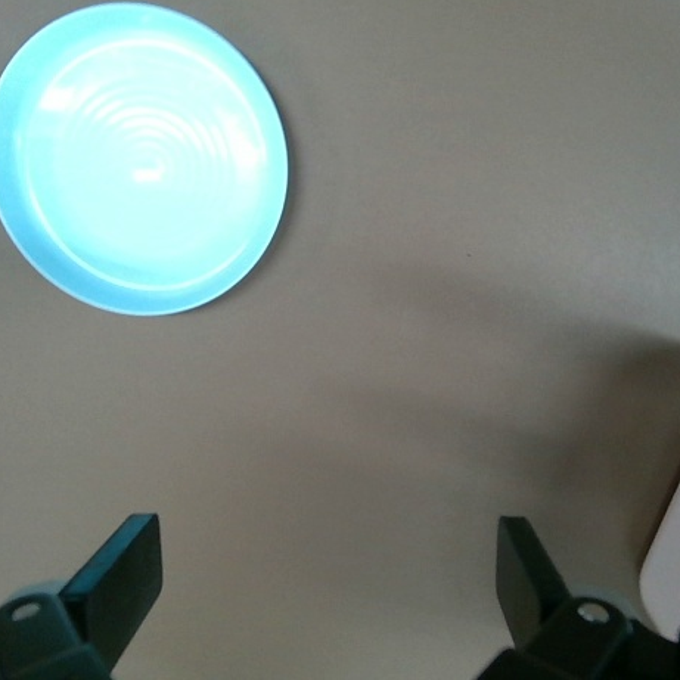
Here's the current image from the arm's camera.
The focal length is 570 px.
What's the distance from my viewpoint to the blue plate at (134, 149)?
Its depth is about 360 mm.
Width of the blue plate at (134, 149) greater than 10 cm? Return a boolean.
True
